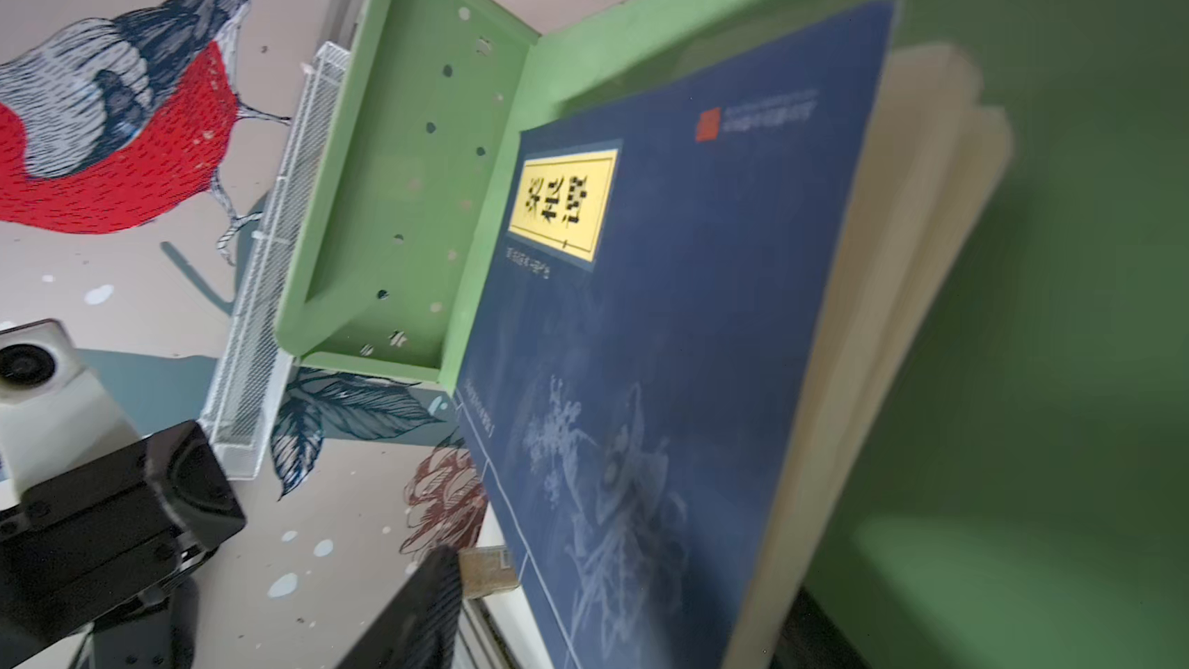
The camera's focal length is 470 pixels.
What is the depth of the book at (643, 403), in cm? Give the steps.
Real size ≈ 13.0 cm
Opposite edges: (538, 626), (824, 21)
Size in the image = √((824 - 538)² + (626 - 21)²) = 669 px
Distance = focal length · real size / size in the image = 470 · 13.0 / 669 = 9.1 cm
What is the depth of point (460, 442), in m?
0.767
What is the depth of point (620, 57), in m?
0.198
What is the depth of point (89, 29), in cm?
46.5
